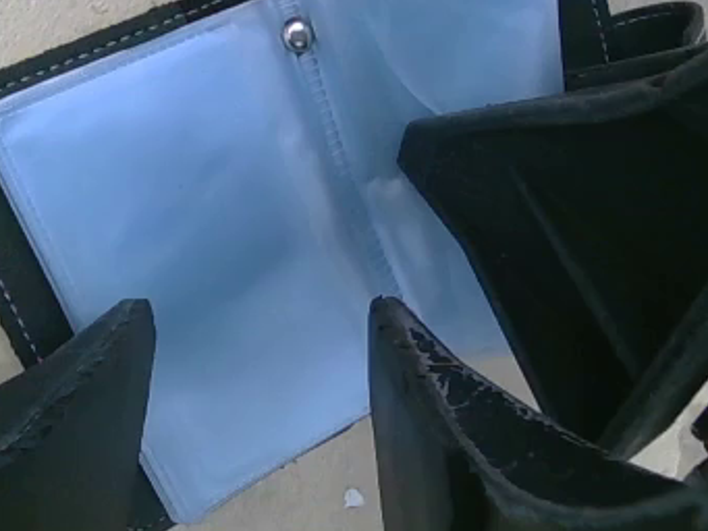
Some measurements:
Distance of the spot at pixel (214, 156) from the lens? About 16.7 cm.
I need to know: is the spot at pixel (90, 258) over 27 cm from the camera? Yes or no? No.
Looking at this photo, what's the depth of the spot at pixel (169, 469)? About 18.2 cm.
